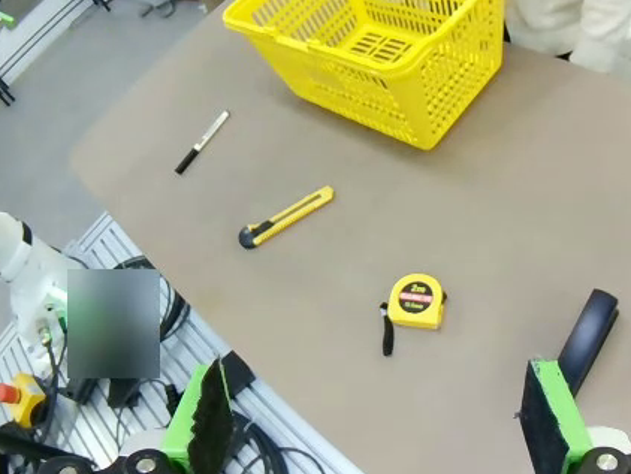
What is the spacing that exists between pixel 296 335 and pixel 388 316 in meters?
0.116

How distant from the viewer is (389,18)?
2.760ft

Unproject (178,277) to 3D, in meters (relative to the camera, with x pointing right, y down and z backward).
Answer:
(-0.197, 0.059, -0.765)

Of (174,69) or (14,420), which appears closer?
(14,420)

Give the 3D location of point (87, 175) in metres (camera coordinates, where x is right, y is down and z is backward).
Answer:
(-0.450, -0.114, -1.001)

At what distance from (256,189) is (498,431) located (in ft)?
1.575

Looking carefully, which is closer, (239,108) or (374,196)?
(374,196)

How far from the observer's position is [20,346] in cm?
105.4

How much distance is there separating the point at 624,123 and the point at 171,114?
0.780 m

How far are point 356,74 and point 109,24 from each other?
3.569 metres

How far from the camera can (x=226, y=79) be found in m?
0.981

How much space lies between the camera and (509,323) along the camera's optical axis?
54.7cm

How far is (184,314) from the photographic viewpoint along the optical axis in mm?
914

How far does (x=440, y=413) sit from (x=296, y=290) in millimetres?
240

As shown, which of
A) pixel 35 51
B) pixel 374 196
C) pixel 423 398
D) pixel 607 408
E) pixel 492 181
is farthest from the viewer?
pixel 35 51

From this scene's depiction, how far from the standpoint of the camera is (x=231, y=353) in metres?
0.829

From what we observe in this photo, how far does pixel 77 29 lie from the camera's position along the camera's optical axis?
3785mm

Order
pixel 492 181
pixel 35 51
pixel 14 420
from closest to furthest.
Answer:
pixel 492 181 < pixel 14 420 < pixel 35 51

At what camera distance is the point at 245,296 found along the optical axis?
0.701 m

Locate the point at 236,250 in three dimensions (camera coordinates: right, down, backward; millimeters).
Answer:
(-109, 19, -748)

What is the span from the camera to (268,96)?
0.901 metres

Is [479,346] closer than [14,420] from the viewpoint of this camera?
Yes

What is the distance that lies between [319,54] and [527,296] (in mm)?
364
